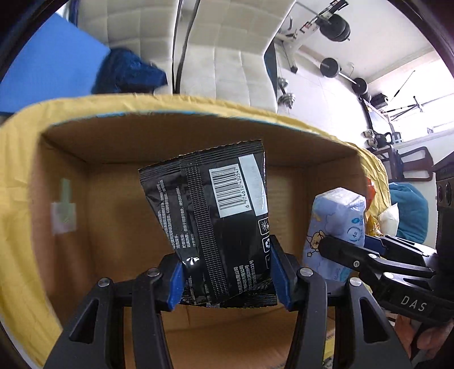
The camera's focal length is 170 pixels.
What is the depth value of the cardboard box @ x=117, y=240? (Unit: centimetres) That's 16 centimetres.
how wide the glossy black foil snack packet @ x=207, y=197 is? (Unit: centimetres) I'd put it at 6 centimetres.
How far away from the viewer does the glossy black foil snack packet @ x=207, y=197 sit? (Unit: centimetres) It's 9 centimetres away.
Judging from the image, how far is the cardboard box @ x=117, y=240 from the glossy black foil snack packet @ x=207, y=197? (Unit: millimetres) Roughly 138 millimetres.
